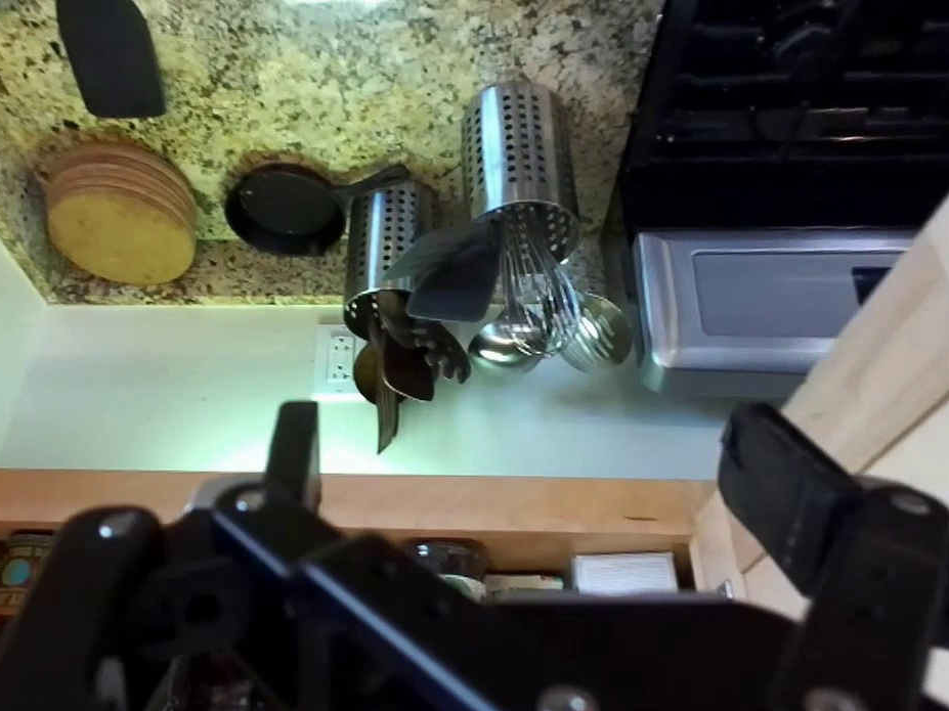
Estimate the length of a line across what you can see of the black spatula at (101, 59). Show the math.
Actual size ≈ 9.8 cm
Endpoints: (71, 69), (153, 44)
Apparent size = √((153 − 71)² + (69 − 44)²) = 86 px
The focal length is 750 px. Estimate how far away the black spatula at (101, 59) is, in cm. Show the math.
Distance from the camera = focal length × actual size ÷ apparent size = 750 × 9.8 ÷ 86 = 85.5 cm
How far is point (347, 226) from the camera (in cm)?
101.9
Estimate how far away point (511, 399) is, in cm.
92.4
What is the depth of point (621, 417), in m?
0.899
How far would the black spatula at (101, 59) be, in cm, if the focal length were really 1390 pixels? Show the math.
Distance from the camera = focal length × actual size ÷ apparent size = 1390 × 9.8 ÷ 86 = 158.4 cm
